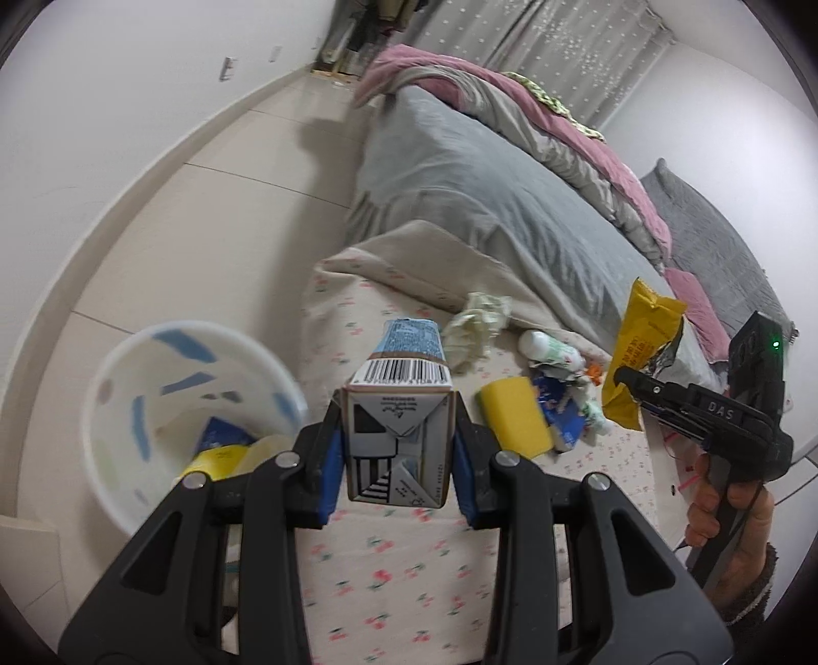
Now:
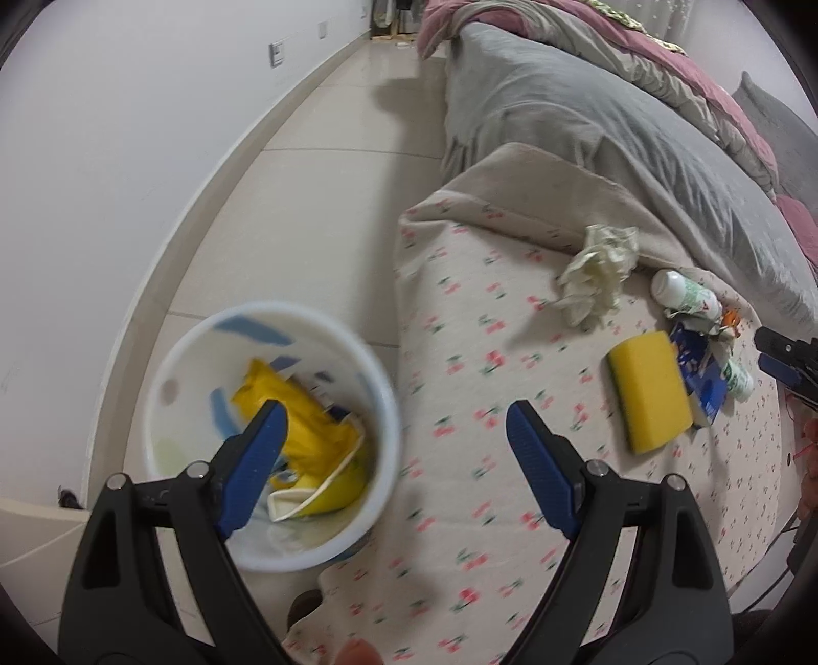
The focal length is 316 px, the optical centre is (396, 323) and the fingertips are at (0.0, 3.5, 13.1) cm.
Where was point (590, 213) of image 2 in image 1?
[474, 283]
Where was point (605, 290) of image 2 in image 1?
[478, 343]
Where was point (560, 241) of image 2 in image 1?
[445, 302]
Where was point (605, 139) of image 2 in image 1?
[498, 227]
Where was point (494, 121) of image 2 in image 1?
[411, 198]
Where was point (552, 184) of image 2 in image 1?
[447, 258]
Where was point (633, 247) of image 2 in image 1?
[504, 312]
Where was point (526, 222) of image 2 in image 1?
[420, 284]
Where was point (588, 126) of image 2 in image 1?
[486, 216]
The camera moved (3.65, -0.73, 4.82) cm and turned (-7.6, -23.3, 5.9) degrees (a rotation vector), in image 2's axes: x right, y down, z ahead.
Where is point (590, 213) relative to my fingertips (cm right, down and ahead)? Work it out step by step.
Same point in image 1: (474, 283)
Lens distortion: too large to triangulate
Depth ≈ 20.2 cm
Right of the camera ≈ 15.2 cm
Down from the camera ≈ -8.6 cm
From the fingertips = (right, down, depth) - fingertips = (15.2, -8.6, 20.2) - (0.0, 3.5, 13.1) = (15.2, -12.1, 7.1) cm
Would closing now pinch that exact spot? no
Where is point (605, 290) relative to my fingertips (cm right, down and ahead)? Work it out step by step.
Same point in image 1: (478, 343)
Lens distortion: too large to triangulate
Depth ≈ 18.4 cm
Right of the camera ≈ 14.5 cm
Down from the camera ≈ -2.3 cm
From the fingertips = (right, down, depth) - fingertips = (14.5, -2.3, 18.4) - (0.0, 3.5, 13.1) = (14.5, -5.8, 5.3) cm
Would closing now pinch that exact spot? no
